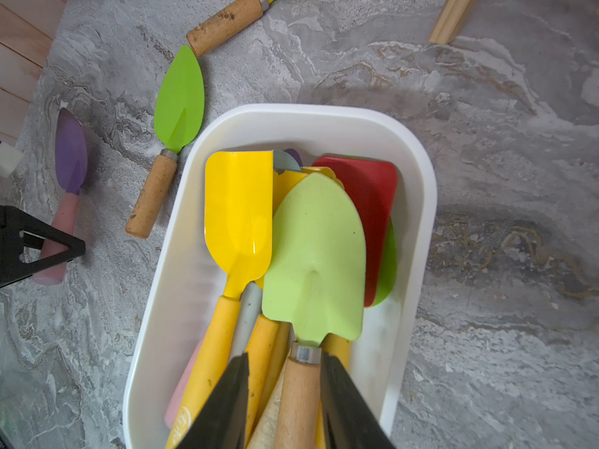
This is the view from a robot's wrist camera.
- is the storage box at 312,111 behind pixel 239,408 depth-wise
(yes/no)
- yes
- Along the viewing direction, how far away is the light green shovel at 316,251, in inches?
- 6.5 inches
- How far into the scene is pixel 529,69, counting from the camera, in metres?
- 0.182 metres
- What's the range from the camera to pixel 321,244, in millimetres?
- 164 millimetres
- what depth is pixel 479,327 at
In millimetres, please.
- 171 millimetres
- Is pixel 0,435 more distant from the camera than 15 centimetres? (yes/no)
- yes
